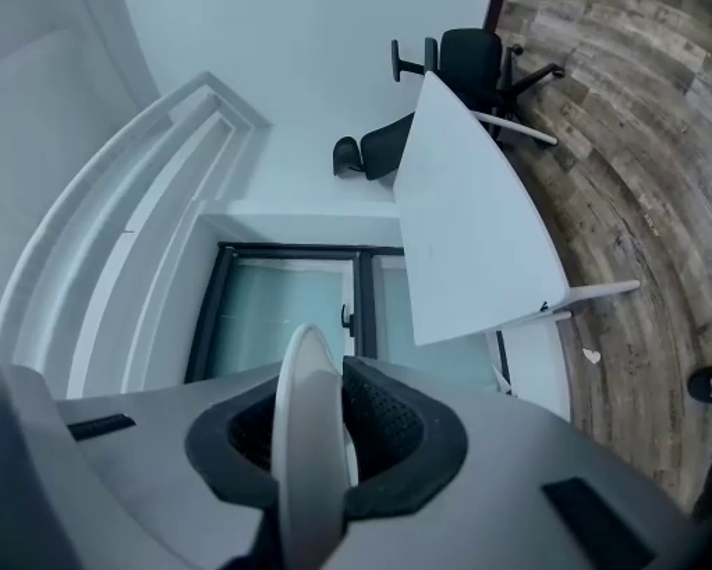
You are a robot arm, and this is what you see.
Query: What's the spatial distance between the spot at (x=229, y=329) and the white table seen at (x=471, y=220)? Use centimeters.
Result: 119.7
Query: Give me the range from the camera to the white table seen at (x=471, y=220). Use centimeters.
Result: 45.5
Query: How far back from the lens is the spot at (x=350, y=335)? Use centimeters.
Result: 111.3
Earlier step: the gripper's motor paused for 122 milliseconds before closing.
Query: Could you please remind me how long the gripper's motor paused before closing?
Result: 122 milliseconds
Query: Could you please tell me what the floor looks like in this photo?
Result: The floor has a wood-plank look in brown and grey tones.
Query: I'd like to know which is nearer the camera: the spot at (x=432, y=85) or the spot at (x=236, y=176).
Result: spot at (x=432, y=85)
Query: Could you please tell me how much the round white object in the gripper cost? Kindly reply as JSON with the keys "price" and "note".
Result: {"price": null, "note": "The price can't be told from a photo."}
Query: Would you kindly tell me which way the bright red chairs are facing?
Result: The chairs are black, not red.
